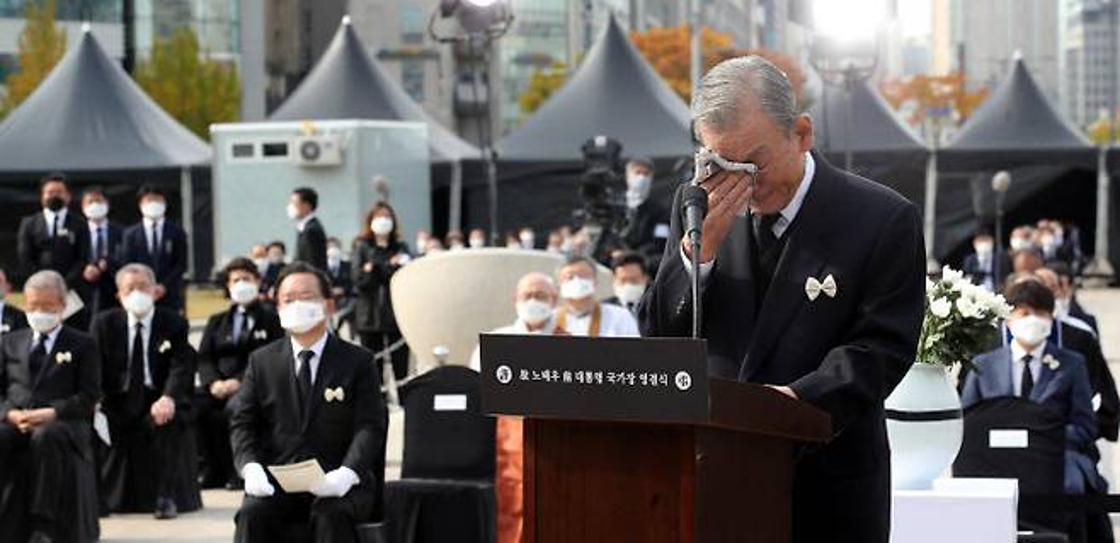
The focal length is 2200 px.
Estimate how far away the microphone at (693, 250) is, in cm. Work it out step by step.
Edges: (693, 183), (693, 337)
Real span across the line of sight ≈ 29.2 cm
Span in pixels = 337 − 183 = 154 px
Depth = focal length × real span ÷ span in pixels = 2200 × 29.2 ÷ 154 = 417.1 cm
